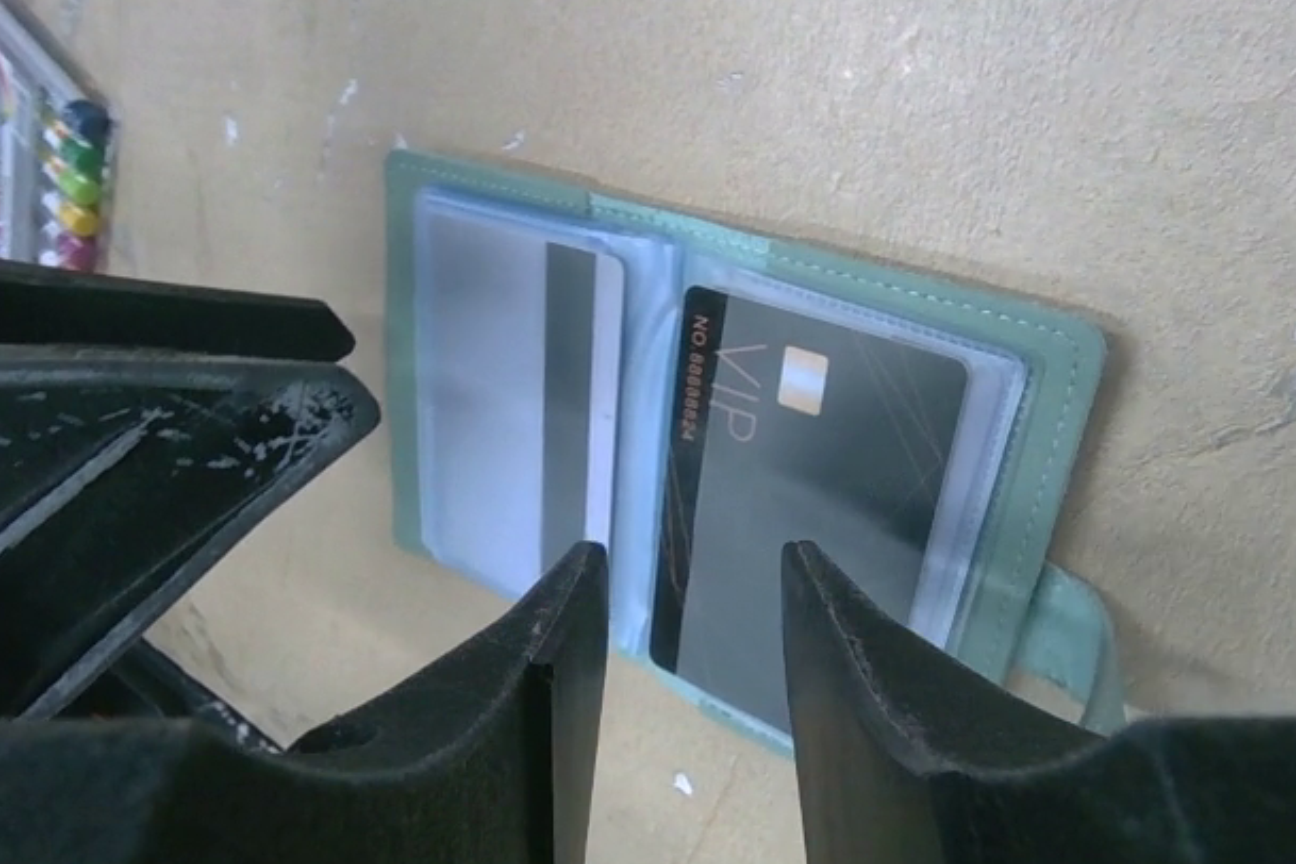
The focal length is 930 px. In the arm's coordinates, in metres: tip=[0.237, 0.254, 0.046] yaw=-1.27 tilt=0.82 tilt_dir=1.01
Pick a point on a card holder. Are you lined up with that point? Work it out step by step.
Card holder: at (688, 390)
Going straight down, the gripper lands at: (779, 510)
Offset right in the picture: about -0.020 m
Offset up in the picture: about 0.020 m
Picture right, in the arm's axes = (cos(yaw), sin(yaw)) = (cos(-1.27), sin(-1.27)) = (0.296, -0.955)
Picture up, in the arm's axes = (-sin(yaw), cos(yaw)) = (0.955, 0.296)
Move = offset right * picture right + offset up * picture up = -0.020 * (0.296, -0.955) + 0.020 * (0.955, 0.296) = (0.013, 0.025) m
Target = tip + move = (0.237, 0.254) + (0.013, 0.025) = (0.250, 0.279) m
Length of the move = sqrt(0.013^2 + 0.025^2) = 0.028 m
Lined up (within 0.02 m)? 0.028 >= 0.02, so no
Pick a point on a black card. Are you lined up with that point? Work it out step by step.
Black card: at (813, 405)
Going straight down, the gripper lands at: (779, 510)
Offset right in the picture: about 0.007 m
Offset up in the picture: about 0.021 m
Picture right, in the arm's axes = (cos(yaw), sin(yaw)) = (cos(-1.27), sin(-1.27)) = (0.296, -0.955)
Picture up, in the arm's axes = (-sin(yaw), cos(yaw)) = (0.955, 0.296)
Move = offset right * picture right + offset up * picture up = 0.007 * (0.296, -0.955) + 0.021 * (0.955, 0.296) = (0.022, 0.000) m
Target = tip + move = (0.237, 0.254) + (0.022, 0.000) = (0.259, 0.254) m
Length of the move = sqrt(0.022^2 + 0.000^2) = 0.022 m
Lined up (within 0.02 m)? 0.022 >= 0.02, so no
